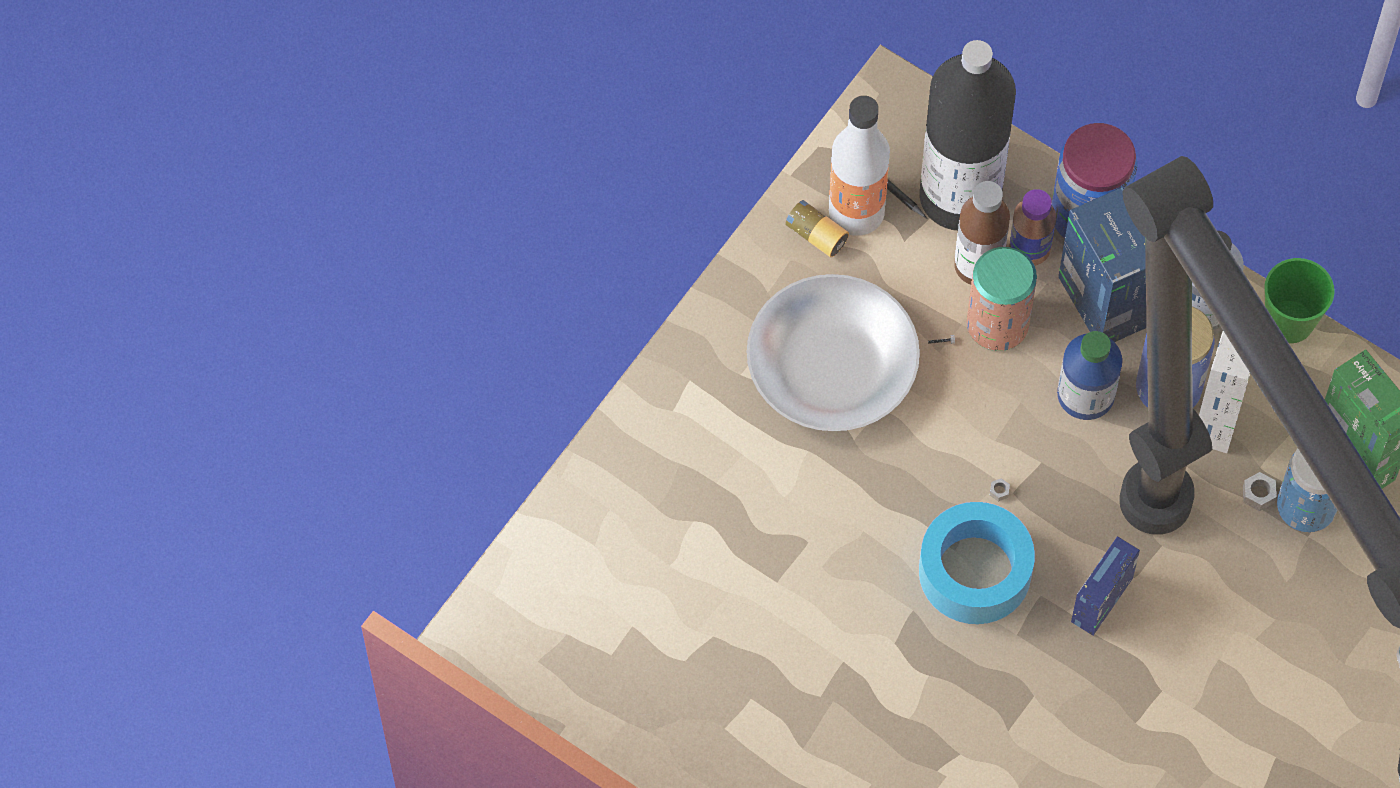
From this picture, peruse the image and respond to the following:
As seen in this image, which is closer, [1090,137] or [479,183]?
[1090,137]

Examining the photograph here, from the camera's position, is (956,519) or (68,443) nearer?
(956,519)

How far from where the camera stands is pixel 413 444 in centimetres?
530.5

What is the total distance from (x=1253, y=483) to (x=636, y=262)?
4.331ft

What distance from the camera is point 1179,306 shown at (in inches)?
154.48

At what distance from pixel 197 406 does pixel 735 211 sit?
0.75 meters

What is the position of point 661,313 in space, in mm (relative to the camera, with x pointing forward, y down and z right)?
(5381, -104, -50)

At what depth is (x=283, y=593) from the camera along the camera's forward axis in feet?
17.13

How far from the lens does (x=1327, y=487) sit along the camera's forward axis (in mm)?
3771

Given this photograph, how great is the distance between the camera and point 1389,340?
5363 mm

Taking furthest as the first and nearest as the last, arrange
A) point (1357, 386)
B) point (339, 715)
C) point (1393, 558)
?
point (339, 715) → point (1357, 386) → point (1393, 558)

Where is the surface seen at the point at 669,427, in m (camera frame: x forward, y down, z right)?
(4.336, 0.035, -0.032)

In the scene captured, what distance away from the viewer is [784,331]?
172.06 inches

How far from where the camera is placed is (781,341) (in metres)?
4.37

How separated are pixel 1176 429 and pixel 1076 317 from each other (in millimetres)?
319

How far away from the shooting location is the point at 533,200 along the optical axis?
5.45m

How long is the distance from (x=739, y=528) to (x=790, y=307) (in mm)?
251
